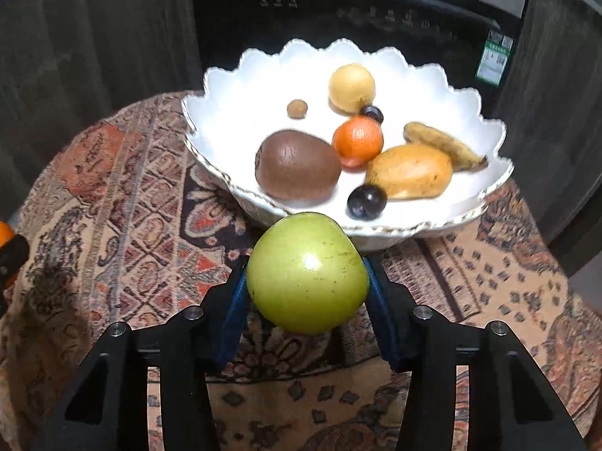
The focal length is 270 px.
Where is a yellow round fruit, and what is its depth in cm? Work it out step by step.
Location: (351, 89)
Edge pixels: (328, 89), (375, 89)
Size in pixels = 375 − 328 = 47 px
Actual size ≈ 5.1 cm
Distance = focal length × actual size ÷ size in pixels = 270 × 5.1 ÷ 47 = 29.3 cm
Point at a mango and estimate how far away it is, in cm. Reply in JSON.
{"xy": [411, 172], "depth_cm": 19.7}
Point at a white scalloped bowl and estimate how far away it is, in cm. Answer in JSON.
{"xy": [233, 81], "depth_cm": 26.0}
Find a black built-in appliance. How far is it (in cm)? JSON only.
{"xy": [347, 15], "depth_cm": 36.2}
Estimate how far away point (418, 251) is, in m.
0.190
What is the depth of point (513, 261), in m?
0.177
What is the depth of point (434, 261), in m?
0.184
